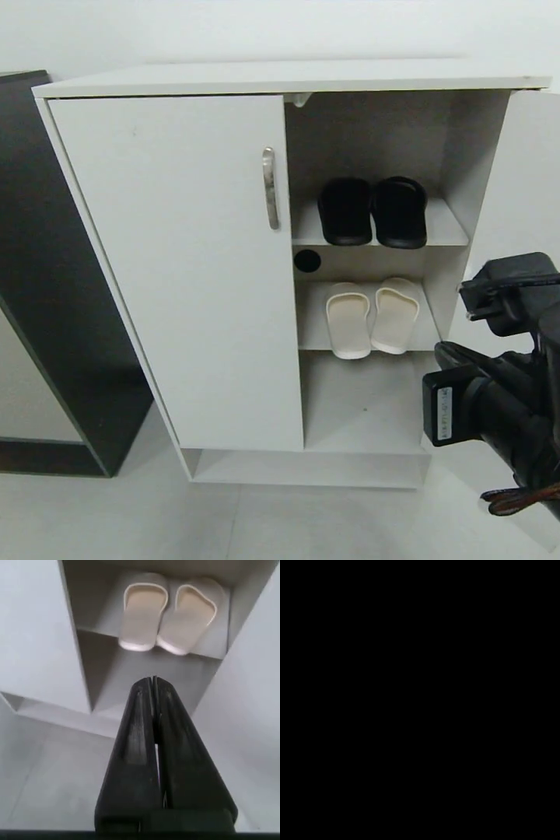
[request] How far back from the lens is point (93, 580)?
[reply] Approx. 584 millimeters
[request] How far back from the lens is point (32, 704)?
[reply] Approx. 841 millimeters
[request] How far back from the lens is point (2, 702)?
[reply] Approx. 863 millimeters
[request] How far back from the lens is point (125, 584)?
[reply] Approx. 571 millimeters
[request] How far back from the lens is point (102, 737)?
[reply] Approx. 797 millimeters
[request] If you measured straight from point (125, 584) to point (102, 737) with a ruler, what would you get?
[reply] Approx. 450 millimeters
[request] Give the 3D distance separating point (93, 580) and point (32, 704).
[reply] Approx. 466 millimeters
